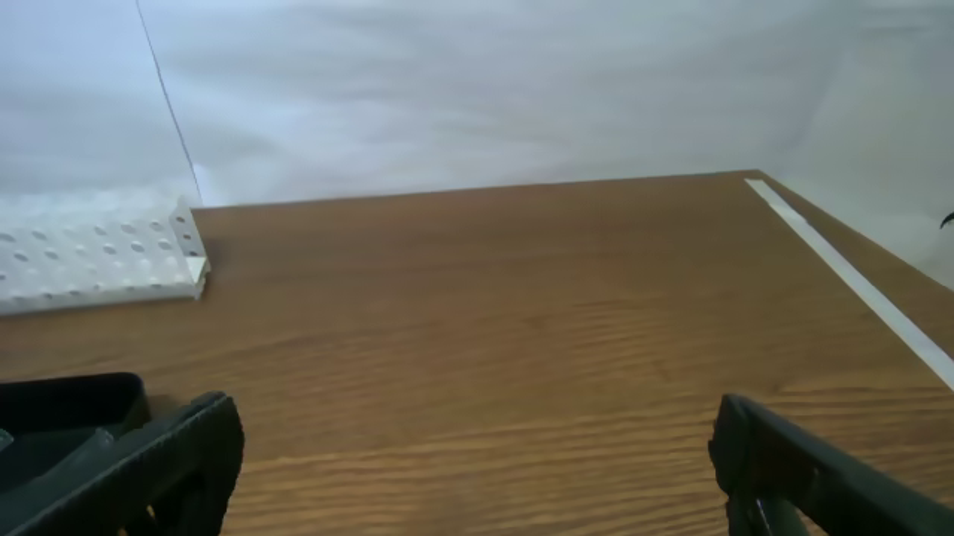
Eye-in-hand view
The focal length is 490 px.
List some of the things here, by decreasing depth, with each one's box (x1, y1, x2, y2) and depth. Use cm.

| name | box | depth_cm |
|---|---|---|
| white perforated metal rack | [0, 191, 210, 314] | 40.8 |
| black plastic bin | [0, 372, 151, 493] | 32.4 |

